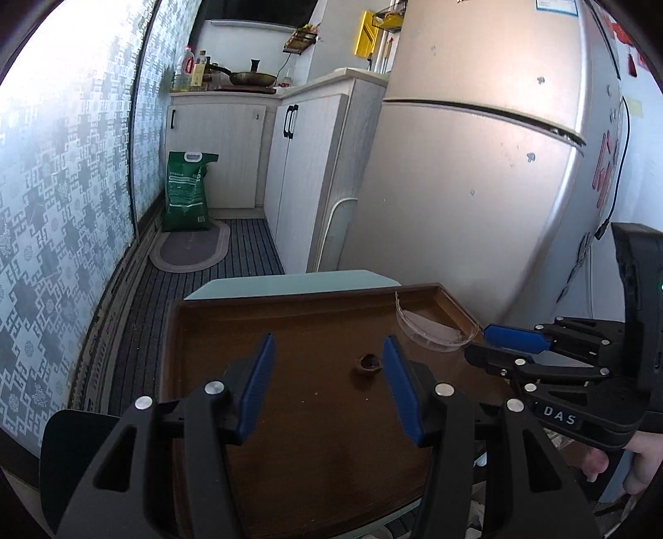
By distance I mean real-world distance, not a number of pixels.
Q1. What's the distance between pixel (337, 274) and pixel (503, 435)?
A1. Roughly 26.8 centimeters.

Q2. What's the camera depth reading for pixel (503, 435)?
A2. Roughly 5.1 centimeters.

Q3. What's the camera depth reading for pixel (399, 158)?
A3. Roughly 39.9 centimeters.

Q4. What's the distance from my viewpoint to pixel (466, 199)?
A4. Roughly 28.0 centimeters.

Q5. Range to pixel (190, 277)?
A5. Roughly 88.4 centimeters.

Q6. Say which is more distant from the camera: pixel (277, 409) or pixel (150, 289).
A6. Pixel (150, 289).

